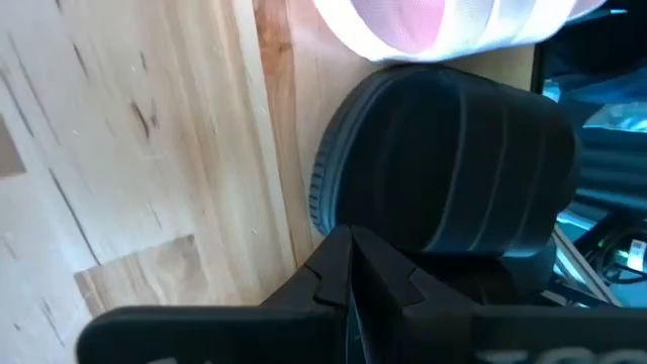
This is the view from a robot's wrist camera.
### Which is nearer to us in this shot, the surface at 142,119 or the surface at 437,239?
the surface at 142,119

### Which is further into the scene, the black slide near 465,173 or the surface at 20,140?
the black slide near 465,173

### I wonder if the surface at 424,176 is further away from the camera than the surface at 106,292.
yes

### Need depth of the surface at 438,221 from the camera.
0.158 metres

